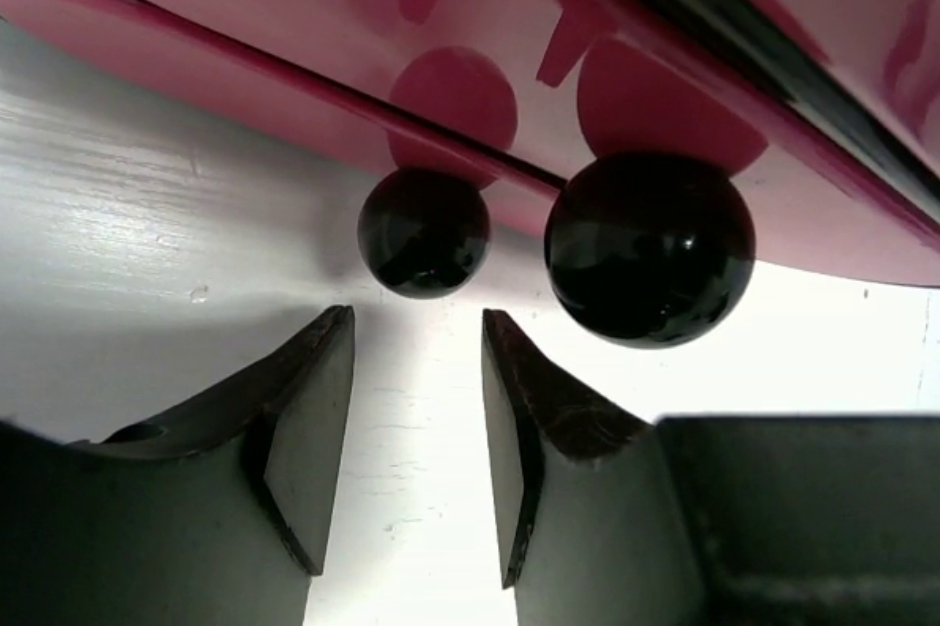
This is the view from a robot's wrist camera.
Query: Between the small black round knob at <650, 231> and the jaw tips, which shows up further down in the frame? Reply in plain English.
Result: The jaw tips are further down in the frame.
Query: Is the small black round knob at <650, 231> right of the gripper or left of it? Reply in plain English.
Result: The lateral correction needed for the small black round knob at <650, 231> is to the right.
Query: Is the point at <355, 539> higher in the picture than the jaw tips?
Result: No.
